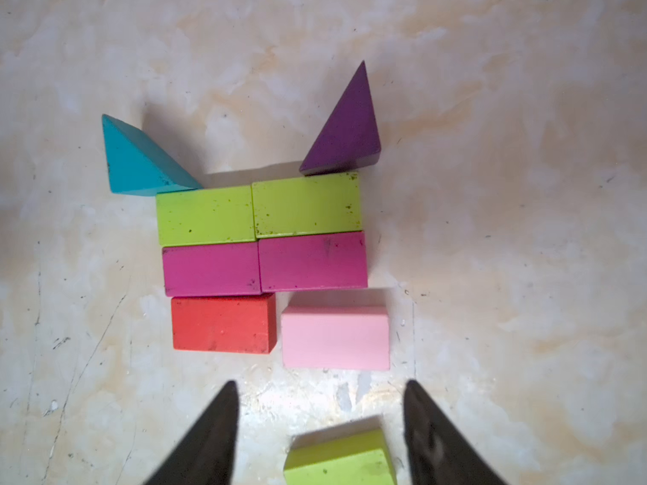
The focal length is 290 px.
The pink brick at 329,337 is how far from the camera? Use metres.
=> 0.160 metres
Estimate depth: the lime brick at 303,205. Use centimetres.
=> 15.8 centimetres
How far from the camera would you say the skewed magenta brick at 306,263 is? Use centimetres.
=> 16.0 centimetres
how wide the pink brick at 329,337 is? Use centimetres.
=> 3.2 centimetres
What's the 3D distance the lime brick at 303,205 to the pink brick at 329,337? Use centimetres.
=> 7.0 centimetres
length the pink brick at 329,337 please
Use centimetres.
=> 5.9 centimetres
